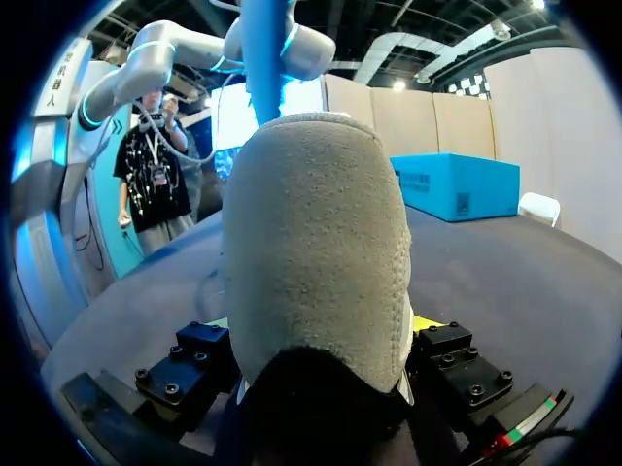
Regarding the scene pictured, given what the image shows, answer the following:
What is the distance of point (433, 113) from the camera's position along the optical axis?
1.876 metres

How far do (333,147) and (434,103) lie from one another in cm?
274.3

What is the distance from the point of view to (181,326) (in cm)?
14.1

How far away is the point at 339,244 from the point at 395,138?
8.044 ft

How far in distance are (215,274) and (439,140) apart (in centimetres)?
263.6

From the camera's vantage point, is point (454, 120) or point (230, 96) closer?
point (230, 96)

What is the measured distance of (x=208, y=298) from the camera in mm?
187

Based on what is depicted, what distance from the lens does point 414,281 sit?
194mm

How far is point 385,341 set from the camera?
0.051 metres

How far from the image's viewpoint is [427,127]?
6.436 feet

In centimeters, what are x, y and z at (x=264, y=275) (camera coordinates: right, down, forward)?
(-1.6, 1.0, 5.4)

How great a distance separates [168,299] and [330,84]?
82.80 inches

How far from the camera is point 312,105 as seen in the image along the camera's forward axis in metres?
1.566

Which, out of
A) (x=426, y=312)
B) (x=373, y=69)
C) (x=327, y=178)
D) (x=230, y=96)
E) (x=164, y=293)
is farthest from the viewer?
(x=373, y=69)

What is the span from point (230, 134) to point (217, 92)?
49.0 centimetres

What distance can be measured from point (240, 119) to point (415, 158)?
1.699 m

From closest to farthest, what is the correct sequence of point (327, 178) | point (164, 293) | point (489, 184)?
1. point (327, 178)
2. point (164, 293)
3. point (489, 184)

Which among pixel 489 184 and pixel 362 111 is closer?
pixel 489 184

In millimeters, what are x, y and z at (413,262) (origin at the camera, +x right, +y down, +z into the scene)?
(107, 29, 231)

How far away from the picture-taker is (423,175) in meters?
0.433

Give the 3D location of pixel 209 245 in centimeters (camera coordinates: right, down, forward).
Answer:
(-22.5, 1.2, 35.5)

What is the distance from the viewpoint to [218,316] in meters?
0.161
